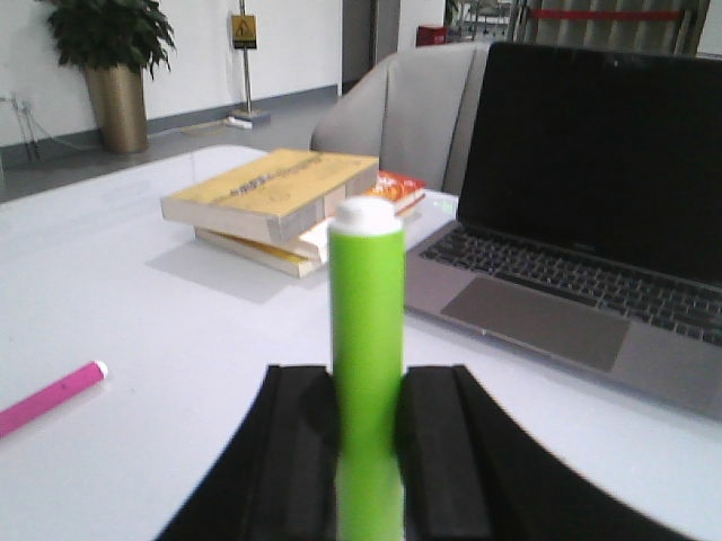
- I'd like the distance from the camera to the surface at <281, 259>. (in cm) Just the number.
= 53.6
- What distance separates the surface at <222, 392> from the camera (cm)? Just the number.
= 38.7
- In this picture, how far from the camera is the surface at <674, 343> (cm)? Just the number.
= 43.9
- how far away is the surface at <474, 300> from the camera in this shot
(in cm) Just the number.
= 48.7
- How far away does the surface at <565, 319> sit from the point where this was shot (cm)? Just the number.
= 46.5
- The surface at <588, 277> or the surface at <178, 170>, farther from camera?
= surface at <178, 170>
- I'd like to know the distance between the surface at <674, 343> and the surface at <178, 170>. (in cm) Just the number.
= 66.9
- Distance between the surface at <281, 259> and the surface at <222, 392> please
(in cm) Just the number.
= 17.6
